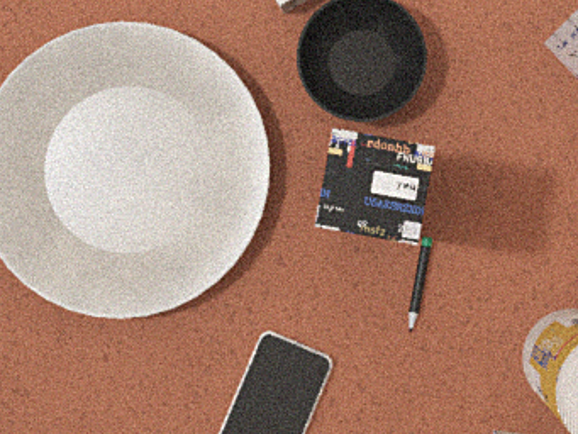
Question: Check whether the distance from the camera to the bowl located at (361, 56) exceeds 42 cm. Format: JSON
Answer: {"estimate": true}

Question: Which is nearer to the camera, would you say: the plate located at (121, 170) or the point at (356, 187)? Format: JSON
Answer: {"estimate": "point at (356, 187)"}

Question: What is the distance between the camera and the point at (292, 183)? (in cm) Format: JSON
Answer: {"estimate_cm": 83.9}

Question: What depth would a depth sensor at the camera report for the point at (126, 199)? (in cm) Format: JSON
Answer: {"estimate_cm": 84.9}

